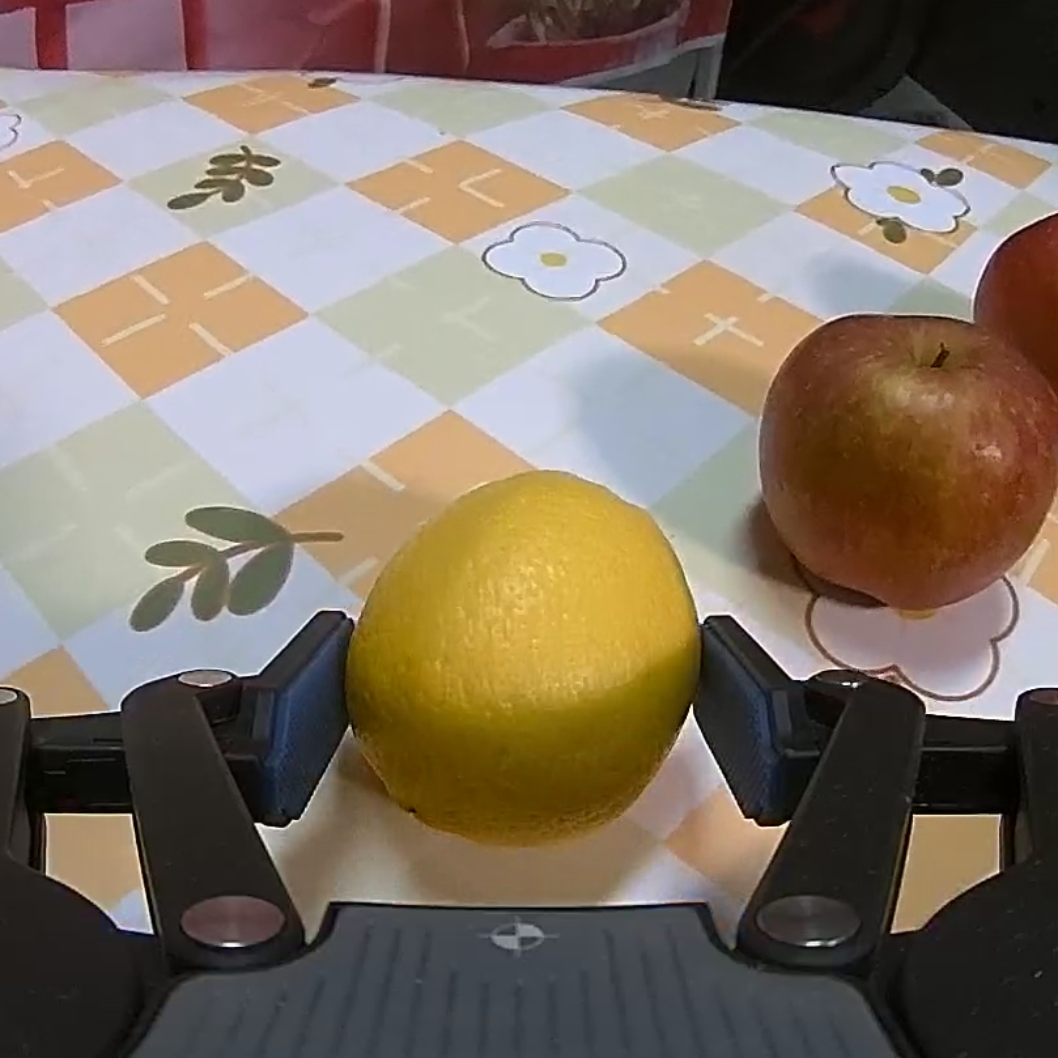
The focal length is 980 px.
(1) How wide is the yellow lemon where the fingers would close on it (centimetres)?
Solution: 4.9
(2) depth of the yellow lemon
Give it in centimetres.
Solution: 12.6
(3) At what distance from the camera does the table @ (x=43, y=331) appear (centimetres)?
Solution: 25.8
